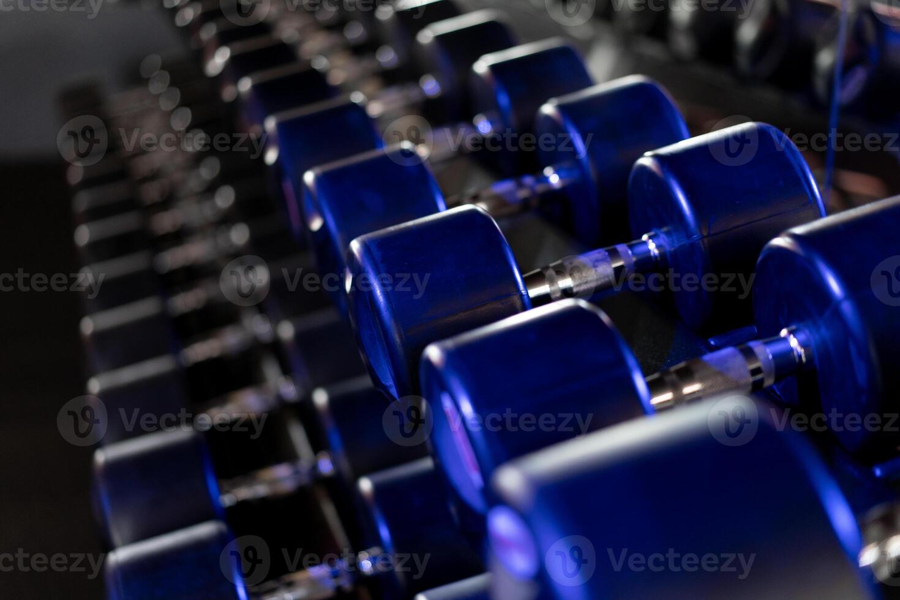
The distance from the camera to the knurled metal grip at (728, 371) is 903 mm.
